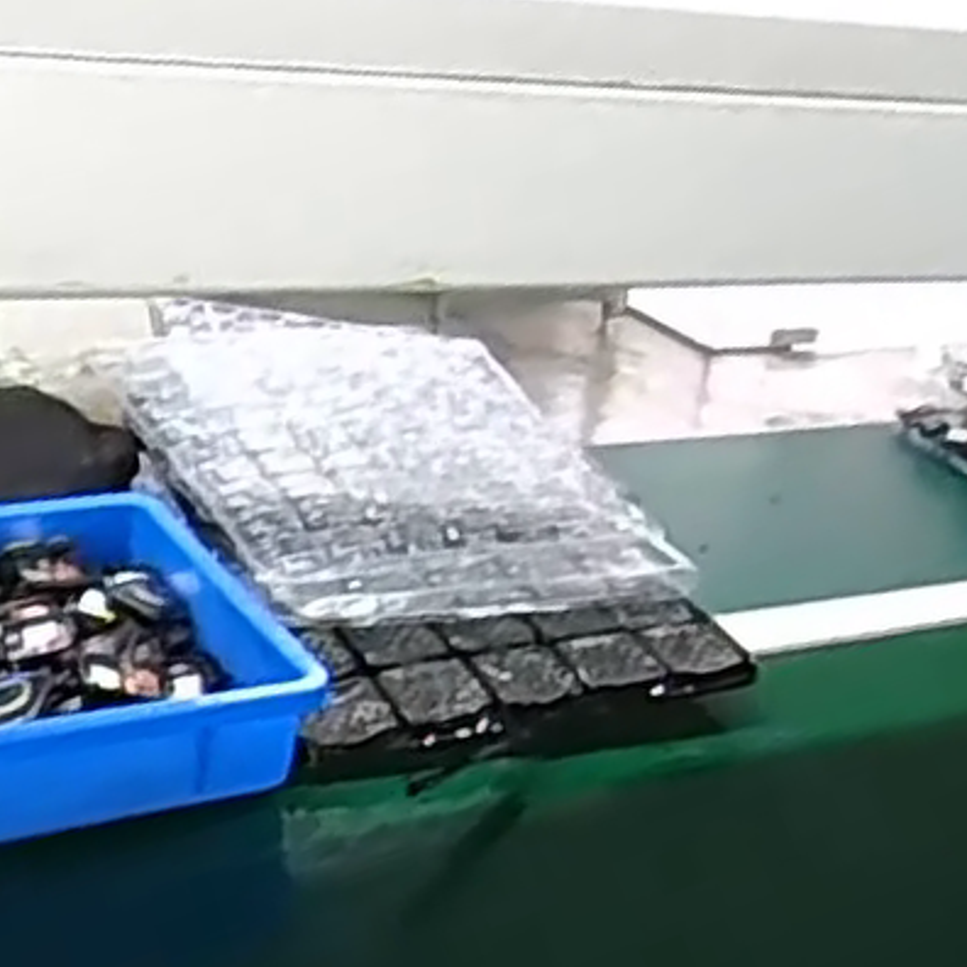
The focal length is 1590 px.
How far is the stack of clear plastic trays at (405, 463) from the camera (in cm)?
101.2
